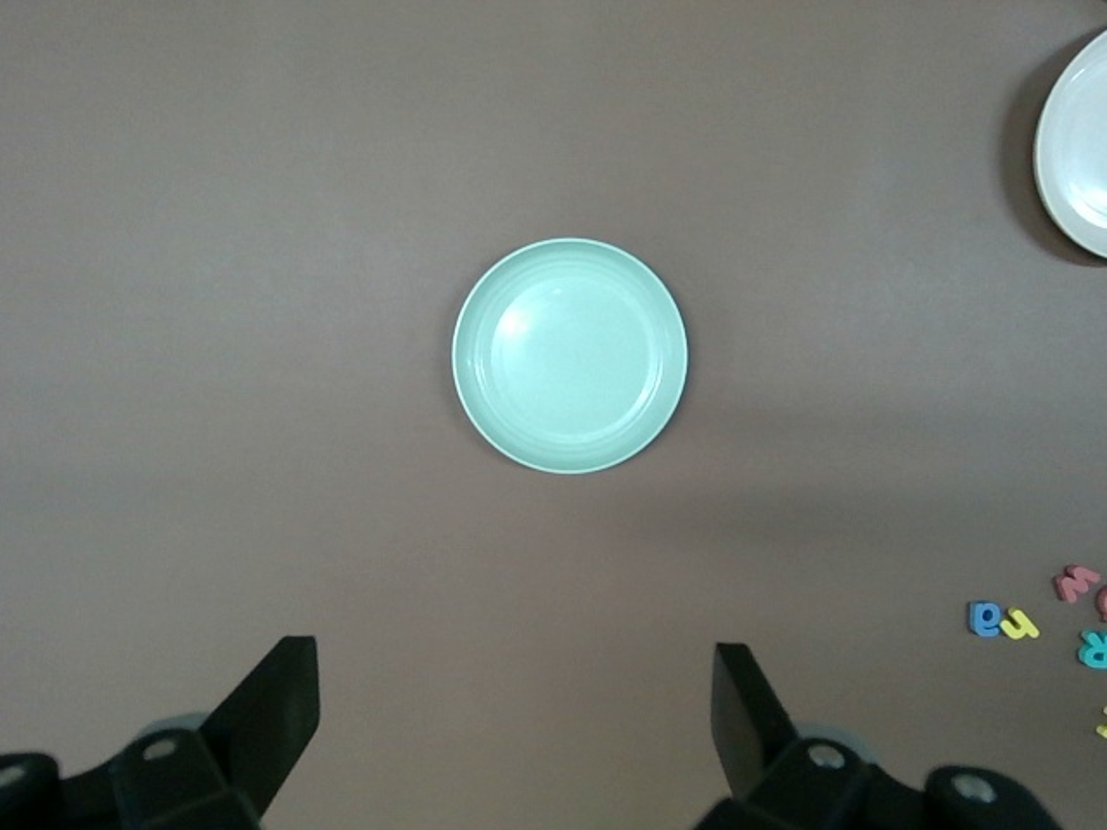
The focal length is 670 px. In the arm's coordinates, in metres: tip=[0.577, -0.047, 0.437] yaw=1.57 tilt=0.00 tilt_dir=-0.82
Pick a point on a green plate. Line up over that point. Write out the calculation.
Green plate: pixel (571, 357)
Spot straight below the gripper: (549, 448)
Offset right in the picture ≈ 0.022 m
Offset up in the picture ≈ 0.080 m
Picture right, in the arm's axes = (cos(yaw), sin(yaw)) = (cos(1.57), sin(1.57)) = (0.001, 1.000)
Picture up, in the arm's axes = (-sin(yaw), cos(yaw)) = (-1.000, 0.001)
Move = offset right · picture right + offset up · picture up = 0.022 · (0.001, 1.000) + 0.080 · (-1.000, 0.001) = (-0.080, 0.022) m
Goal = tip + move = (0.577, -0.047) + (-0.080, 0.022) = (0.497, -0.025) m
Distance to move = √((-0.080)² + 0.022²) = 0.083 m
Lined up already (within 0.02 m)? 0.083 ≥ 0.02, so no
